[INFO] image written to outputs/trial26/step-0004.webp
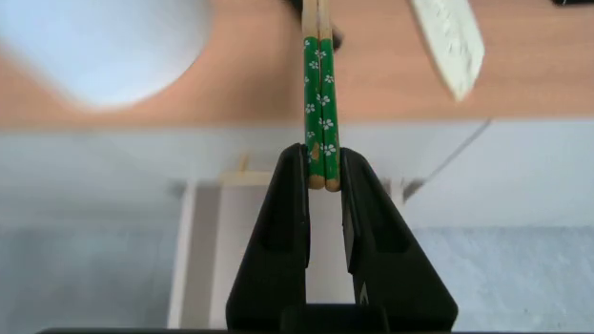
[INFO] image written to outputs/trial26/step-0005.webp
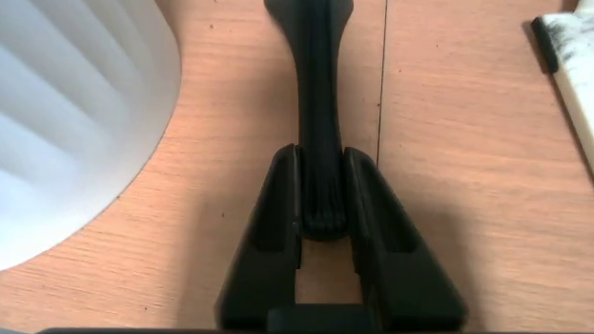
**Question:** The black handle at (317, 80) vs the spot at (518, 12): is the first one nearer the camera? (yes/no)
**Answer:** Yes.

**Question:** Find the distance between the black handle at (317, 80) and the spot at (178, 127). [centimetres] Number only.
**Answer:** 8.1

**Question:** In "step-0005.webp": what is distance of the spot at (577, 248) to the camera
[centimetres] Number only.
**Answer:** 13.8

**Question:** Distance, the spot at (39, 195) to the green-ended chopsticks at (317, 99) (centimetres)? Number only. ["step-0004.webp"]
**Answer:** 62.3

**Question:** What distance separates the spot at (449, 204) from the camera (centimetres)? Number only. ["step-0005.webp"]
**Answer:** 15.1

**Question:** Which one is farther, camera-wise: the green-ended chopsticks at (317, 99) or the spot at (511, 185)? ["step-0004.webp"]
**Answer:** spot at (511, 185)

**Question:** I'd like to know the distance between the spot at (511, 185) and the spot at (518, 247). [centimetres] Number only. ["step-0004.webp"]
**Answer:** 54.0

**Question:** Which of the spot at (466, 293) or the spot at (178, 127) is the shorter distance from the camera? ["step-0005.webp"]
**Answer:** spot at (466, 293)

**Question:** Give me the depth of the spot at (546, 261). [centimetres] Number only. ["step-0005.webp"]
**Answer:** 13.8

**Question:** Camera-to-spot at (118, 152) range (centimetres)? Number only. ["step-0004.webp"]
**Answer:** 37.4

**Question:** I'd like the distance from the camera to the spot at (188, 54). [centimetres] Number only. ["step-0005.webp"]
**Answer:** 19.0

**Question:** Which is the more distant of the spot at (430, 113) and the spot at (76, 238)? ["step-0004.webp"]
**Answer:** spot at (76, 238)

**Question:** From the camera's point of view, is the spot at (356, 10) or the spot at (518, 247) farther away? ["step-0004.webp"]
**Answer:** spot at (518, 247)

